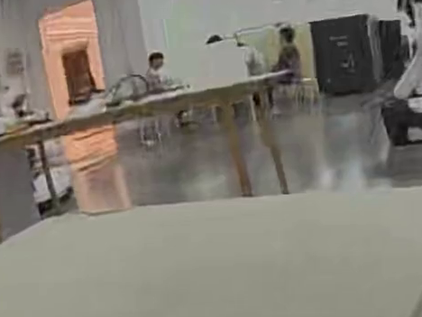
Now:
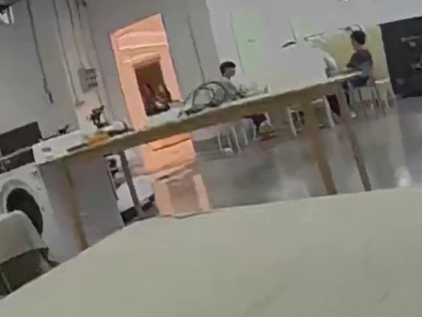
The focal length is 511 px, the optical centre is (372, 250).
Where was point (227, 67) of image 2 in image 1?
[155, 58]
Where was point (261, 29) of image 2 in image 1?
[190, 21]
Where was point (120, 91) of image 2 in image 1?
[45, 78]
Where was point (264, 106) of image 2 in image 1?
[188, 101]
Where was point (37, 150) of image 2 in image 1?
out of view
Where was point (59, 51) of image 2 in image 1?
out of view
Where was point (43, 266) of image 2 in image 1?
out of view
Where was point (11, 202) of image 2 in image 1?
out of view
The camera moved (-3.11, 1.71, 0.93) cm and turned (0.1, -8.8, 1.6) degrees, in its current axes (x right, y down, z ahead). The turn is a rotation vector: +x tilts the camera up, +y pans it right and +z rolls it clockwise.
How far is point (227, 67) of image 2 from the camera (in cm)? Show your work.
In image 1: (155, 58)
Lens distortion: too large to triangulate
Depth ≈ 653.5 cm
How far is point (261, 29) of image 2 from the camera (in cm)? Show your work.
In image 1: (190, 21)
Lens distortion: too large to triangulate
Depth ≈ 781.0 cm
